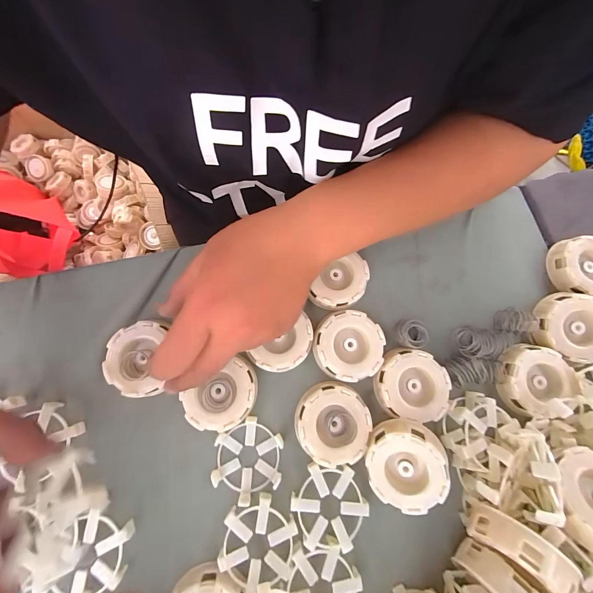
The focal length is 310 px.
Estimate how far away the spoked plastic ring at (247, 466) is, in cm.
25.3
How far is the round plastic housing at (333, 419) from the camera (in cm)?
25.7
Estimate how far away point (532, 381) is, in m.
0.27
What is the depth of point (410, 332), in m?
0.27
